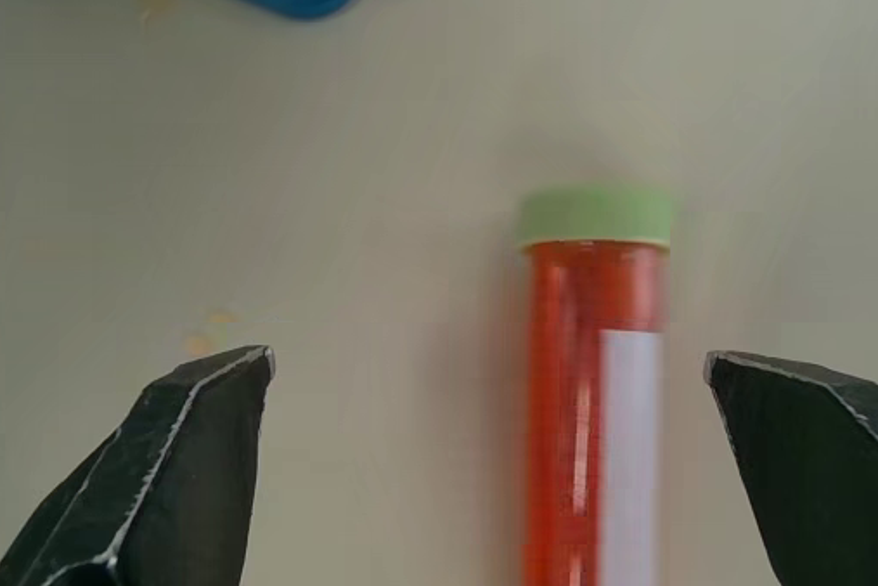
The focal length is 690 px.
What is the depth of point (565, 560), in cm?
15.0
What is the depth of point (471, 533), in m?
0.167
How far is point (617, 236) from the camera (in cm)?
15.2
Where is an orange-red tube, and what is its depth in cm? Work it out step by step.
Location: (594, 449)
Opposite edges: (527, 444), (658, 444)
Size in the image = 658 - 527 = 131 px
Actual size ~ 3.0 cm
Depth = focal length * actual size / size in the image = 690 * 3.0 / 131 = 15.8 cm
